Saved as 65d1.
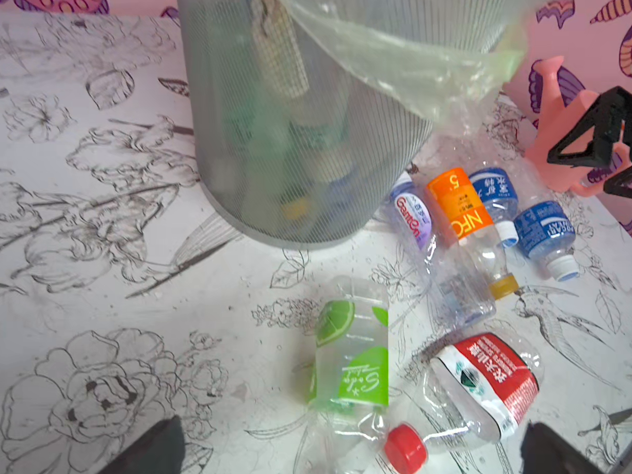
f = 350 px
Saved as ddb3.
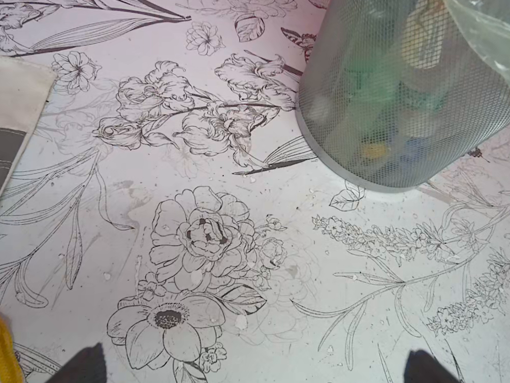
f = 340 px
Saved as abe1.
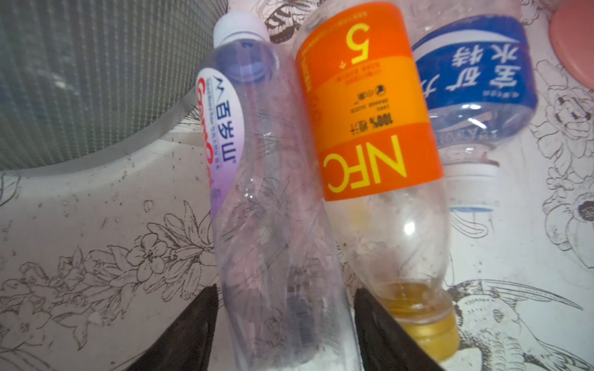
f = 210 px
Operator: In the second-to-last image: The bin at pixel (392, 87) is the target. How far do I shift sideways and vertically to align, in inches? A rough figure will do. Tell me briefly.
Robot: Translate 5 inches to the right and 1 inch up.
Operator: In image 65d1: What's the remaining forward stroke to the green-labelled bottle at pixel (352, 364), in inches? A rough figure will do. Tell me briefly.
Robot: Roughly 5 inches.
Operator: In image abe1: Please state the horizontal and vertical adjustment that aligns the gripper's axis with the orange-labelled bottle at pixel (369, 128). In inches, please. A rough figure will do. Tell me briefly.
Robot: The offset is 1 inch to the right and 3 inches up.
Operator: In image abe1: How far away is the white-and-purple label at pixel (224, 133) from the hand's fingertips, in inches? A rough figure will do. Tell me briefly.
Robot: It measures 3 inches.
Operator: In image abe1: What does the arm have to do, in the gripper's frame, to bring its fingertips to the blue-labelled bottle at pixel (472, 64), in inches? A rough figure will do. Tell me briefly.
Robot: Move the gripper 4 inches to the right, 4 inches up and 2 inches forward.
